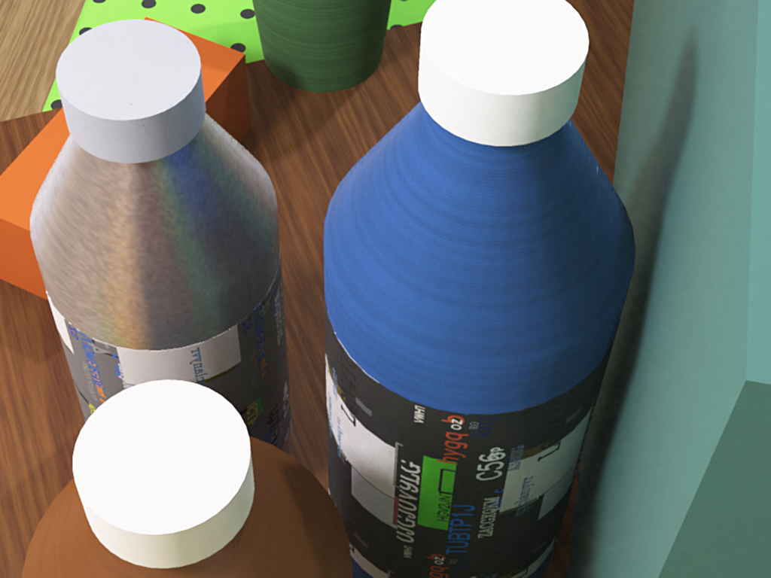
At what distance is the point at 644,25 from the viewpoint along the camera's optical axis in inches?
17.44

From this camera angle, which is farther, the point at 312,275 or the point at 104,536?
the point at 312,275

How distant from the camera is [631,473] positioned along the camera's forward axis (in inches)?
10.26

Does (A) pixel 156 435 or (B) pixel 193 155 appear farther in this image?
(B) pixel 193 155

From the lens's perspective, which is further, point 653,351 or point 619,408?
point 619,408

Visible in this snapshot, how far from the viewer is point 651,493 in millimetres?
225

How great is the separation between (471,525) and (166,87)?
127 mm

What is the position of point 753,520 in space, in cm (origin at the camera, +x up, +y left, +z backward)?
(-3.2, -5.1, -18.3)

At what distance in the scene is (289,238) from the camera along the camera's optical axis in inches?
17.73

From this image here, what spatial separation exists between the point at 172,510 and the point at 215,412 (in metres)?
0.020

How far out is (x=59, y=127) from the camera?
42.9 cm

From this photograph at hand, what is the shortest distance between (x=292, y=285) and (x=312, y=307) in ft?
0.037

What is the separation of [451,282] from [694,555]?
82 mm

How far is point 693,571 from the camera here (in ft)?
0.648

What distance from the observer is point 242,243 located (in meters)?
0.304

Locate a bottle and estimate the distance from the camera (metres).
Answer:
(472, 302), 0.259 metres

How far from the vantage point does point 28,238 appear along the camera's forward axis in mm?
407

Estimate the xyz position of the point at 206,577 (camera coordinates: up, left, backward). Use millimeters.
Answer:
(-51, 32, -235)
